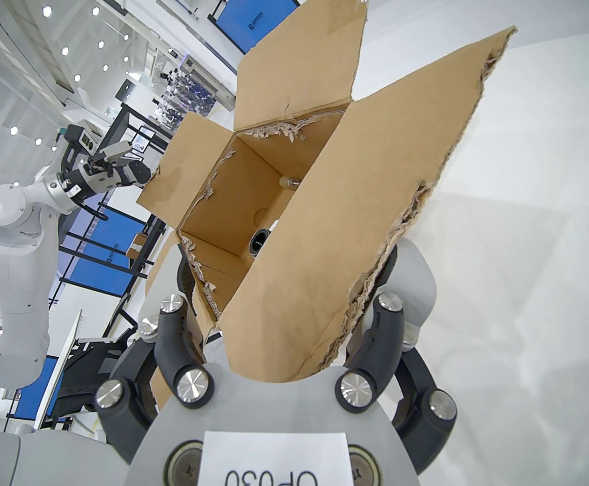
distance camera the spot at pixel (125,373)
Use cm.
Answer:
~7.4 centimetres
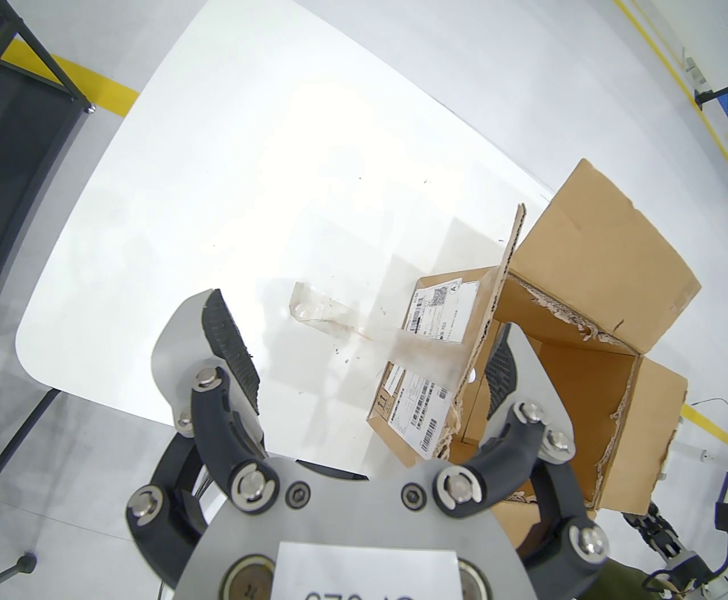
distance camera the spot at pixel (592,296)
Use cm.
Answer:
~30.8 centimetres
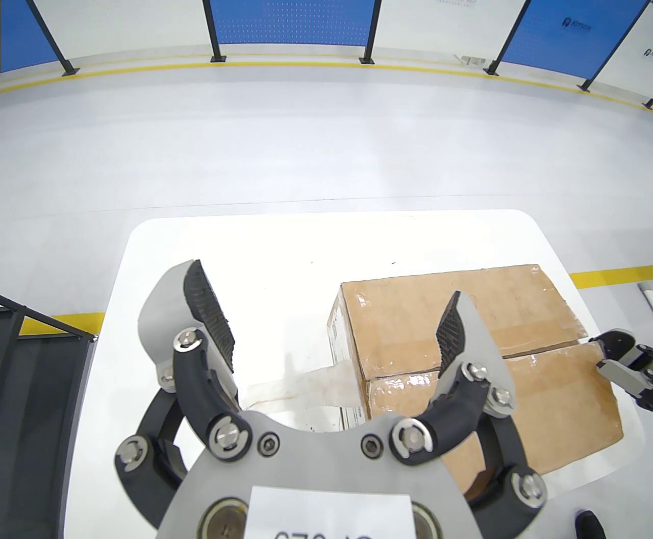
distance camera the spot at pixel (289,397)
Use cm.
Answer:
~39.2 centimetres
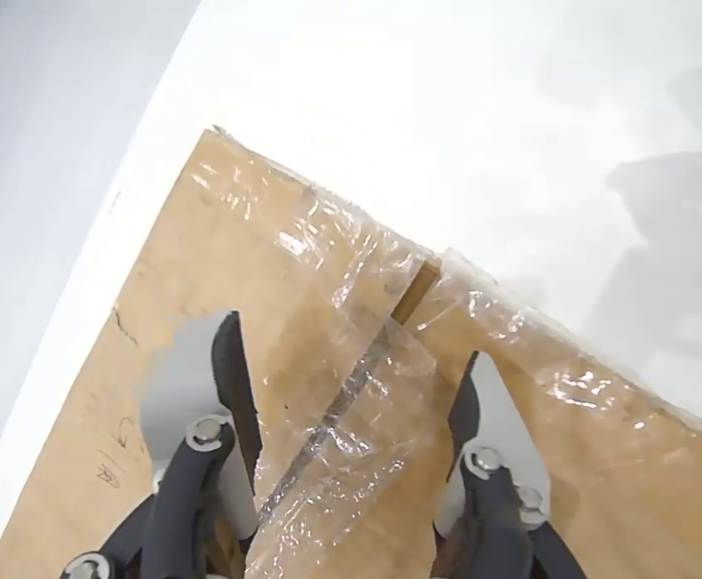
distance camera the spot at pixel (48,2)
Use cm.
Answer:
~161.4 centimetres
